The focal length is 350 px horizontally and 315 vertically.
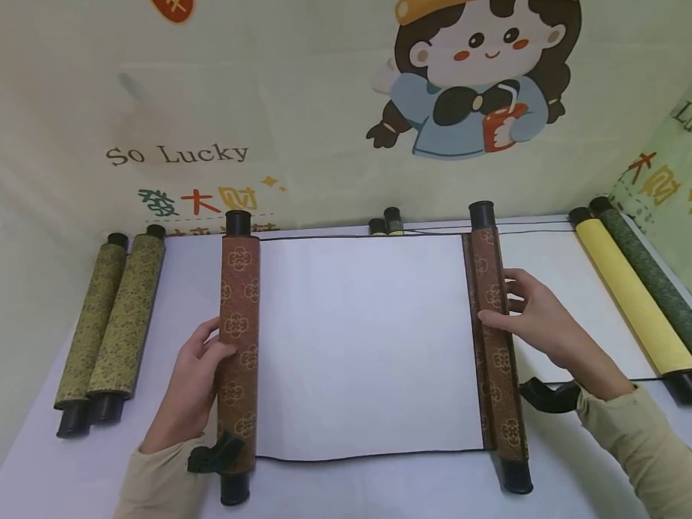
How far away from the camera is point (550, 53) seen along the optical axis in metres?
0.442

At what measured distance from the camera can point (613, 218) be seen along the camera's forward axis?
2.013 feet

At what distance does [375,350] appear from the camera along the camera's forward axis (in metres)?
0.435

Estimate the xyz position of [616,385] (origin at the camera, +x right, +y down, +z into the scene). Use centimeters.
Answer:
(25.3, 13.1, 31.9)

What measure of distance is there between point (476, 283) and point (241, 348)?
0.987 ft

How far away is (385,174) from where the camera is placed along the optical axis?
603 mm

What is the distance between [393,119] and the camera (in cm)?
51.7

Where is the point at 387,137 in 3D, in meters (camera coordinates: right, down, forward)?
(0.064, -0.211, 0.541)

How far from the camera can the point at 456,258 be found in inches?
17.95

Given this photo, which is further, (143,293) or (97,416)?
(143,293)

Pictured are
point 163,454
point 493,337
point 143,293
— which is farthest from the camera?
point 143,293

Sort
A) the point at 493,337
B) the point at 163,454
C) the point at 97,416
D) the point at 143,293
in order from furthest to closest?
the point at 143,293, the point at 97,416, the point at 493,337, the point at 163,454

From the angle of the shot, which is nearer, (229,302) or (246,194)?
(229,302)

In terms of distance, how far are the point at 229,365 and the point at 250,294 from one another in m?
0.093

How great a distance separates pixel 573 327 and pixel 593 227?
36.0cm

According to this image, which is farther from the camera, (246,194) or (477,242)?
(246,194)

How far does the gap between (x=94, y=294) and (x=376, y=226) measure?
48.1 cm

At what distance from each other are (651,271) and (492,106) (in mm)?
385

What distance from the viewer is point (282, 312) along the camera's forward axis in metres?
0.445

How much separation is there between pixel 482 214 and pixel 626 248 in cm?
32.9

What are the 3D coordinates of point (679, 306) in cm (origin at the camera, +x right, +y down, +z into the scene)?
(48.6, 7.7, 49.3)

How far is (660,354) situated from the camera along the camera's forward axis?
45.8 centimetres

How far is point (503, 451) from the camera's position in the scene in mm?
397
